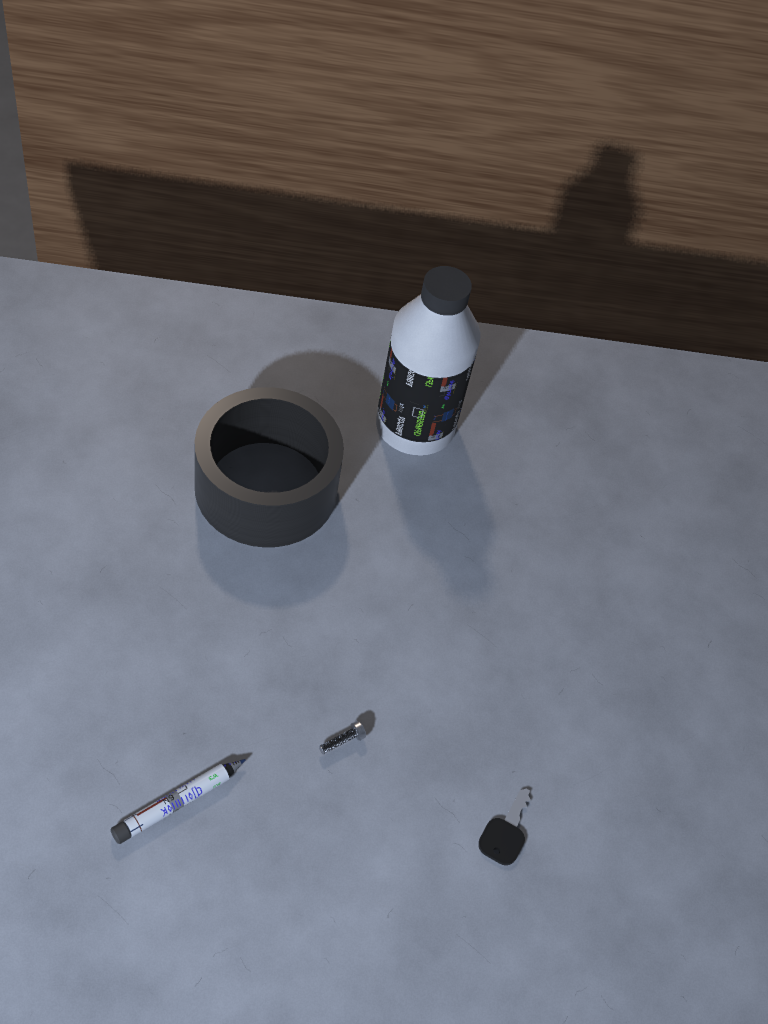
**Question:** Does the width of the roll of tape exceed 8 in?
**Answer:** no

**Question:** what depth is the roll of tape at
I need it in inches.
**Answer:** 33.9 in

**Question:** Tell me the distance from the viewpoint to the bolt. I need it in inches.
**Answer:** 29.5 in

